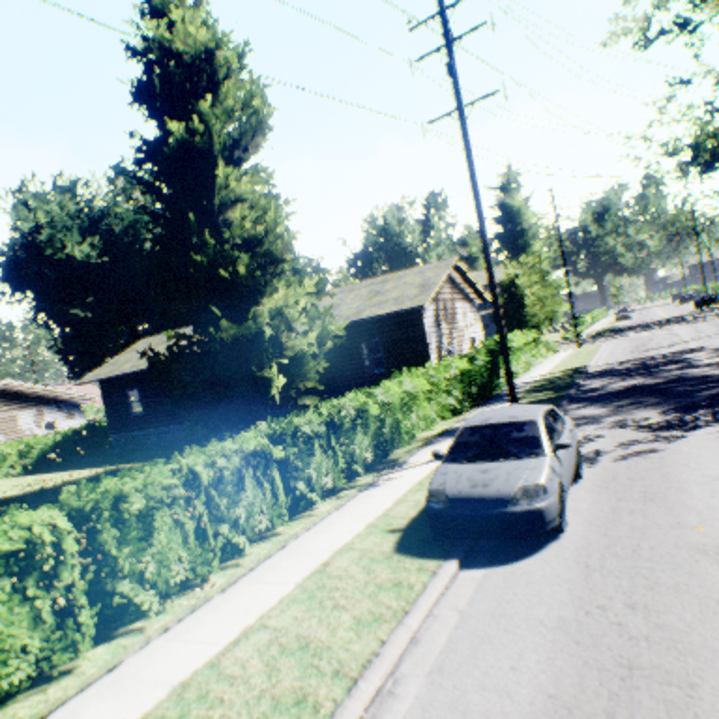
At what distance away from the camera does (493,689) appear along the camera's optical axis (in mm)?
5489

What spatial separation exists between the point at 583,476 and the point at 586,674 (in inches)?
275

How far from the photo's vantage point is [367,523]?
1096 centimetres

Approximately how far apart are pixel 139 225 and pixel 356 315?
3130 centimetres

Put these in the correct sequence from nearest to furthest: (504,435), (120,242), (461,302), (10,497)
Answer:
(504,435) → (10,497) → (461,302) → (120,242)

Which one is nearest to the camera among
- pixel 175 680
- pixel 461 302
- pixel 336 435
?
pixel 175 680

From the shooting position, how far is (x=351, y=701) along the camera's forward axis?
17.7ft

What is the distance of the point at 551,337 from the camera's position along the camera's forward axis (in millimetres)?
75824

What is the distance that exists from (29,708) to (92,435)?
33.7 meters

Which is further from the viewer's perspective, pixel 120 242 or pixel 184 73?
pixel 120 242

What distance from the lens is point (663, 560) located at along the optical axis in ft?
25.4

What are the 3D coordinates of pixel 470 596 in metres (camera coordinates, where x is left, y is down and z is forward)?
(-1.34, 2.95, 7.53)

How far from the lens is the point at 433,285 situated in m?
26.9

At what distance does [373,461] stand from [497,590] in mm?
8398

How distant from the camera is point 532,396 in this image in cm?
2461

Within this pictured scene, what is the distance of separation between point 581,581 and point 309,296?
17.5 metres

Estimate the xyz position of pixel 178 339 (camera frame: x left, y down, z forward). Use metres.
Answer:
(8.62, -0.92, 27.44)

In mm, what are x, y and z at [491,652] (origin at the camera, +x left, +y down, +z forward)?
(-1298, 2974, 6138)

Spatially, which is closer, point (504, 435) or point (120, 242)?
point (504, 435)

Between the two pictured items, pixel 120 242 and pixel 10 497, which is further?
pixel 120 242

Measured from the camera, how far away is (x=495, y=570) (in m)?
8.23

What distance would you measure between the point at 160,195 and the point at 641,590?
23.2 m

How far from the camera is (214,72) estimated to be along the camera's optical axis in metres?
24.6
